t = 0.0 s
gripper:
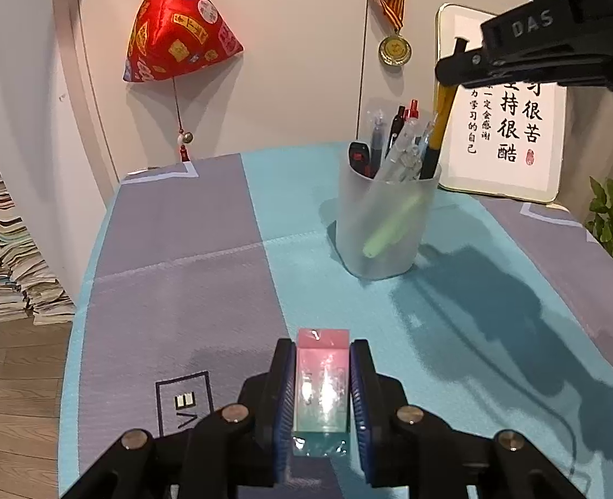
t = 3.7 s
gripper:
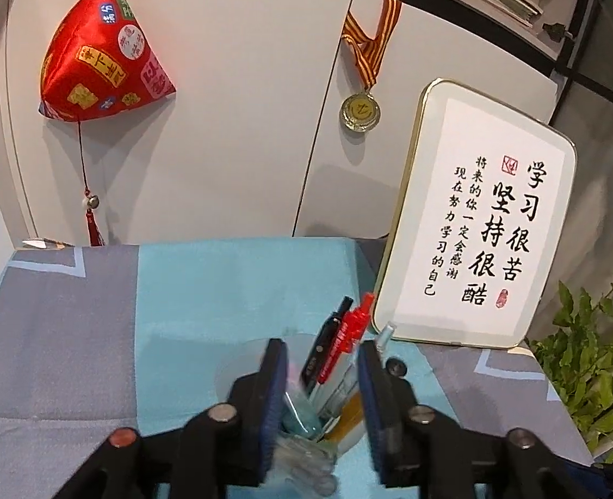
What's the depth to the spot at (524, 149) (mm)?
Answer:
258
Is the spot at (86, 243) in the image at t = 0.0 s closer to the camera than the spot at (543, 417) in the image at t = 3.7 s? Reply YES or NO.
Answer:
NO
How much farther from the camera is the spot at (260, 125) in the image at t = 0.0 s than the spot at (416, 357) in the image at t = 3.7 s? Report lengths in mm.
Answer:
338
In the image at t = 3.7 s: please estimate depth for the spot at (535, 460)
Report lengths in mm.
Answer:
49
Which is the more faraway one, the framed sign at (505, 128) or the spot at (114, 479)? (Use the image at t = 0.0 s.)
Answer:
framed sign at (505, 128)
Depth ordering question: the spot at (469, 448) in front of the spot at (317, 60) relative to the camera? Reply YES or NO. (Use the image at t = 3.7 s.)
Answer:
YES
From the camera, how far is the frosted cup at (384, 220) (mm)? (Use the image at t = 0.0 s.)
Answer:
229
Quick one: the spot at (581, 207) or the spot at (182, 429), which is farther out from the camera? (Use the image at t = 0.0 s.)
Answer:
spot at (581, 207)
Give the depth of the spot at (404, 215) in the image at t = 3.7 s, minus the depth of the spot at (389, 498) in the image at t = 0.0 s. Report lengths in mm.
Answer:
125
